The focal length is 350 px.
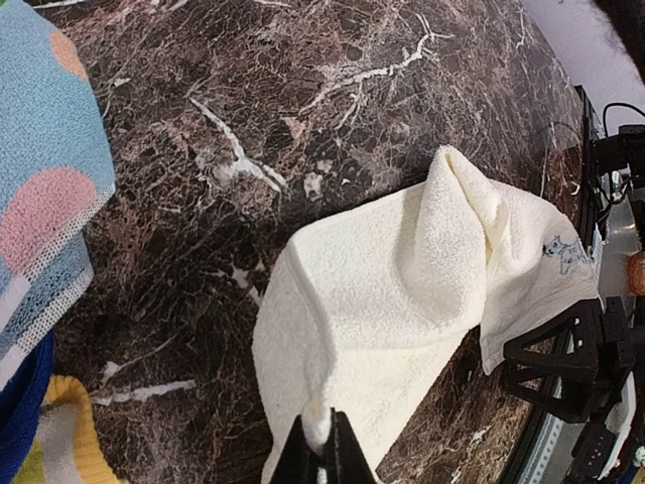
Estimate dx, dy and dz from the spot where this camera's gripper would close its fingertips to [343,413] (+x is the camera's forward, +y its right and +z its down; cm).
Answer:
(-0.6, 0.5, -0.8)

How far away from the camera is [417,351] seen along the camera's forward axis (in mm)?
190

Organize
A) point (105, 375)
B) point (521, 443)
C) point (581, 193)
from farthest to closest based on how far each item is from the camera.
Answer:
point (581, 193) → point (521, 443) → point (105, 375)

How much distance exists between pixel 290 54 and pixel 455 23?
0.758 ft

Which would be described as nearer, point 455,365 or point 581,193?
point 455,365

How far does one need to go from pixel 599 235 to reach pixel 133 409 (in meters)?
0.659

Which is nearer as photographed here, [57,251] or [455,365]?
[57,251]

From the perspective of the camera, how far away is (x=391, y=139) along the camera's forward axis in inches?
8.99

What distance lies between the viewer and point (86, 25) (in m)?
0.137

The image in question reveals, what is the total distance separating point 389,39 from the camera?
0.244m

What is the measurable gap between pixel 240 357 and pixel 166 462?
0.226 feet

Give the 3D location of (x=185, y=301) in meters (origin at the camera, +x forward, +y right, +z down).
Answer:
(0.155, -0.061, 0.028)

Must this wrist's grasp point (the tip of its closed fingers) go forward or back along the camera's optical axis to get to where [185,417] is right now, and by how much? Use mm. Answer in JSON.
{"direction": "forward", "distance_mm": 54}

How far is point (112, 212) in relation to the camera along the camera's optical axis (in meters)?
0.142

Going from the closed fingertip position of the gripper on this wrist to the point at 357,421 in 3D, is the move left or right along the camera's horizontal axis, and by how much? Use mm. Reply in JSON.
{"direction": "right", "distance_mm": 21}

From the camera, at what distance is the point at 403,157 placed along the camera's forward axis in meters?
0.232

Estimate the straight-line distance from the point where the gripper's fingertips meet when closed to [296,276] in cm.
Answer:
8.0

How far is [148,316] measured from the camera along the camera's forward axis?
0.145m

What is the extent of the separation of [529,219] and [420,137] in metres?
0.111

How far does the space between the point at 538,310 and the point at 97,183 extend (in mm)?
310

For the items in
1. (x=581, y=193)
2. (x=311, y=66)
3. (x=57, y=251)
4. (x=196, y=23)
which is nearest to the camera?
(x=57, y=251)

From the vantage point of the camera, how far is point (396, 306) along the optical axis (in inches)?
7.34

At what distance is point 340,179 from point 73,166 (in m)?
0.145

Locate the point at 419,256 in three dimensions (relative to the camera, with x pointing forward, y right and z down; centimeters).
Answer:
(19.5, 6.2, 0.8)

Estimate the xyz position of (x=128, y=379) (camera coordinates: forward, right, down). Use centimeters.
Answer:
(13.6, -8.6, 6.3)

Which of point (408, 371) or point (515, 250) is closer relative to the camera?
point (408, 371)

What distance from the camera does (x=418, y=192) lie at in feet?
0.724
